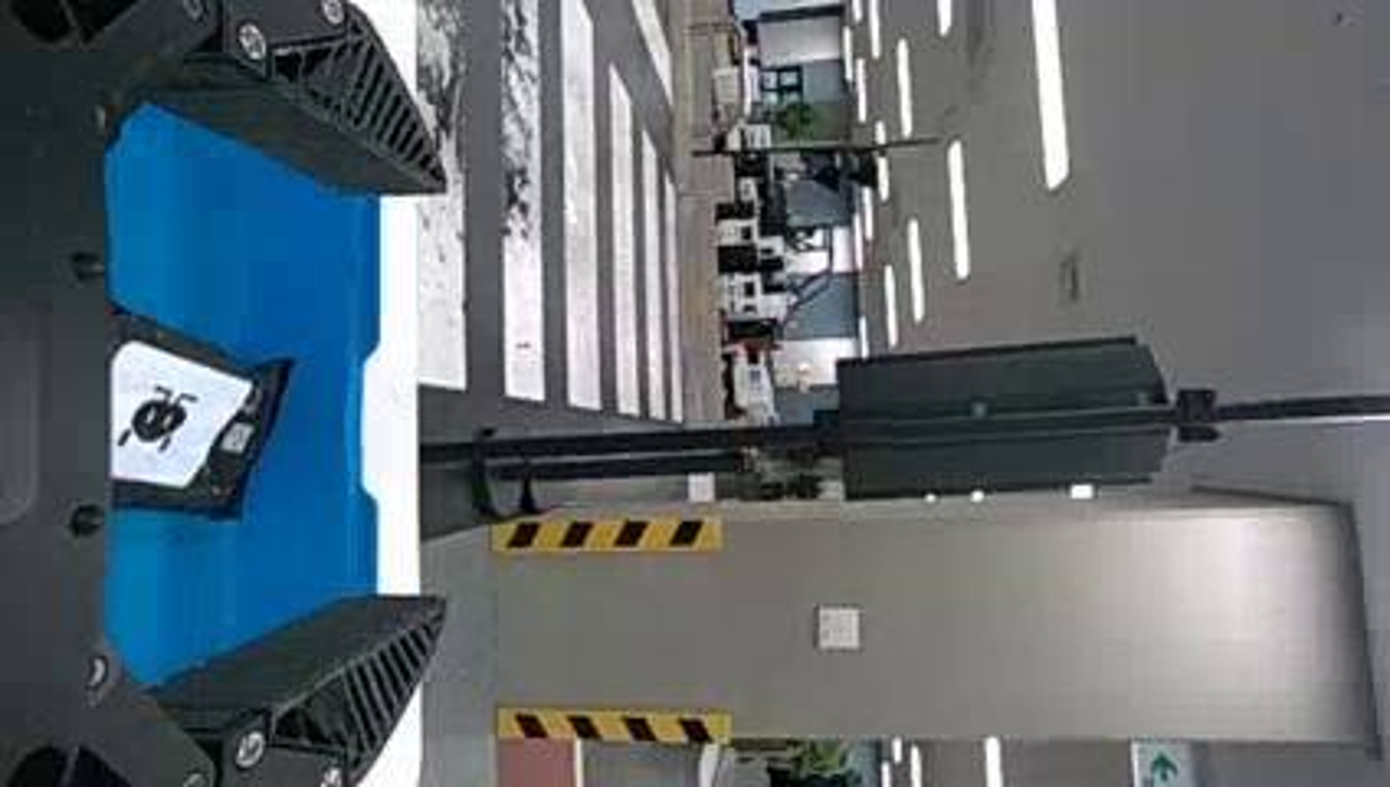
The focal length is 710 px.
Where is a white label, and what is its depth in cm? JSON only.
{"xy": [175, 401], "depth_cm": 30.7}
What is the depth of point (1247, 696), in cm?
209.6
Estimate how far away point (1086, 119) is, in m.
3.877
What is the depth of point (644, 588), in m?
2.374
